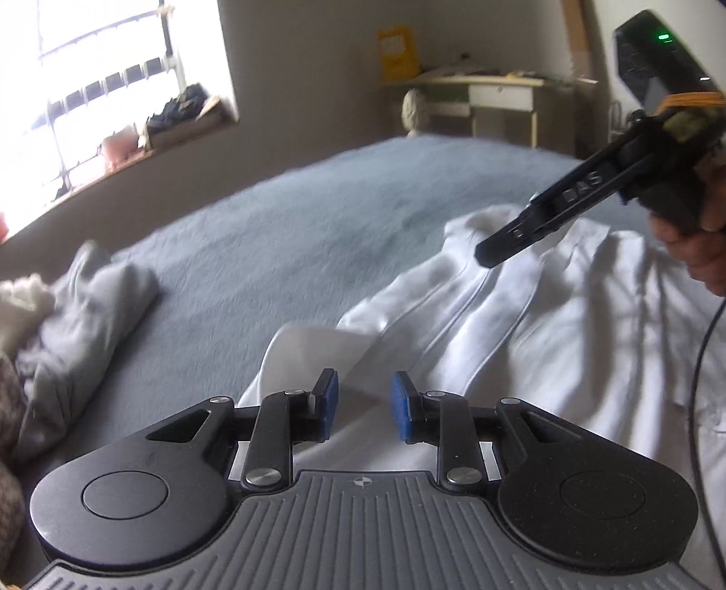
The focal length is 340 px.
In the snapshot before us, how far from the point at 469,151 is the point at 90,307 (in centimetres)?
73.5

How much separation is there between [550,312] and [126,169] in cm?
133.1

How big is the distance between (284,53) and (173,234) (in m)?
1.061

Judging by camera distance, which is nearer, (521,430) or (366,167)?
(521,430)

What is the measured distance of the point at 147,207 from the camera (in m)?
1.050

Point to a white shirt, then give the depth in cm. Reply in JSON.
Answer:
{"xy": [544, 326], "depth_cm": 21.2}

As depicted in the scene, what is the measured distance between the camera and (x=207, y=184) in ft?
3.821

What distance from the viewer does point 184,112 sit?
1156 millimetres

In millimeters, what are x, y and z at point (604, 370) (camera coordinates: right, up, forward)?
(154, -47, 175)

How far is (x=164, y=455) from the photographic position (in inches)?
2.35

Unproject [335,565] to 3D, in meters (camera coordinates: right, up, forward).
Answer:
(-0.004, -0.041, 0.039)

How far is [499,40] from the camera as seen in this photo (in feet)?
3.977

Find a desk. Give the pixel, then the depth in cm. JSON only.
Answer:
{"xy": [499, 95], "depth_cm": 105.9}

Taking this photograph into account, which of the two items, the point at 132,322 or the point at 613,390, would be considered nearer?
the point at 613,390

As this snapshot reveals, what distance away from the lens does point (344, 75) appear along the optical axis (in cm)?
128.0

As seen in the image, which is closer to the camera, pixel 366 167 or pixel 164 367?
pixel 164 367

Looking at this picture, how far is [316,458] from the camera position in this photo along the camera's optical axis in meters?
0.162

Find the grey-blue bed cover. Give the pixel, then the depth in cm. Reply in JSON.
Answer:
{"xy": [295, 227], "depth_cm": 44.2}

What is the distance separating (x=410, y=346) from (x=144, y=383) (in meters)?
0.223

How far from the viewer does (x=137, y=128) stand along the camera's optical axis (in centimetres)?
120.9
